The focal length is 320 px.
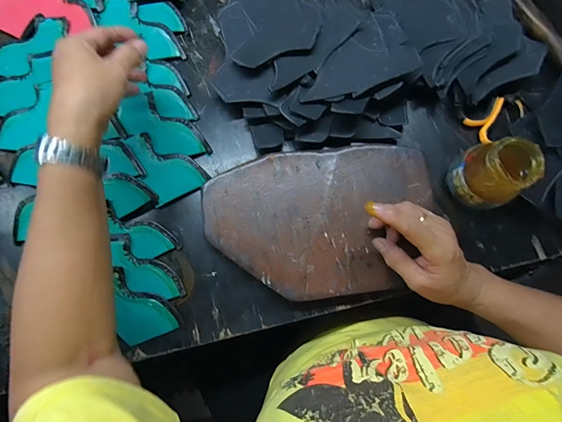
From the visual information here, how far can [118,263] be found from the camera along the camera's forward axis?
0.377 metres

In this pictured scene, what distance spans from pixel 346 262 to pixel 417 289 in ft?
0.257

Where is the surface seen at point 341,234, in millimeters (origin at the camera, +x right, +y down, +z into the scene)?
(71, 27, 379)

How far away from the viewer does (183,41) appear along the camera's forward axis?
1.487 feet

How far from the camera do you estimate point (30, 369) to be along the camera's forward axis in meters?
0.240

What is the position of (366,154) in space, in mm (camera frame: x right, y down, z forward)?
(105, -69, 395)

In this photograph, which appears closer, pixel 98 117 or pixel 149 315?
pixel 98 117

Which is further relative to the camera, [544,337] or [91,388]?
[544,337]

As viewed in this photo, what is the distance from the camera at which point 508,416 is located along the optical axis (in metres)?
0.204

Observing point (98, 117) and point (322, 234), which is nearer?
point (98, 117)

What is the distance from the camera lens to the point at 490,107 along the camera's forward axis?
42.1 cm

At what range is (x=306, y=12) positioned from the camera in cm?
42.1

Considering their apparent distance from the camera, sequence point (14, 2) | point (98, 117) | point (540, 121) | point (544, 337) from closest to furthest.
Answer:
1. point (98, 117)
2. point (544, 337)
3. point (540, 121)
4. point (14, 2)

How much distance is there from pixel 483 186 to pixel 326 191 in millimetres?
167

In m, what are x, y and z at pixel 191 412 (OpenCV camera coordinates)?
(-0.130, 0.294, 0.474)

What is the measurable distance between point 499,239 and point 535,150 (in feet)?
0.395

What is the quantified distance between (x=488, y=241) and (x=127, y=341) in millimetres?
443

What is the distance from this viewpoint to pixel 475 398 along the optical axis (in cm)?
22.4

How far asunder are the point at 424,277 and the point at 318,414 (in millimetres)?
172

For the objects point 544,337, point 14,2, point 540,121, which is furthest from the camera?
point 14,2

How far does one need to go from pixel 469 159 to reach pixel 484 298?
149 mm

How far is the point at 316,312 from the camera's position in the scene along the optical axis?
1.260ft

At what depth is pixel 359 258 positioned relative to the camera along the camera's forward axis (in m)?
0.374
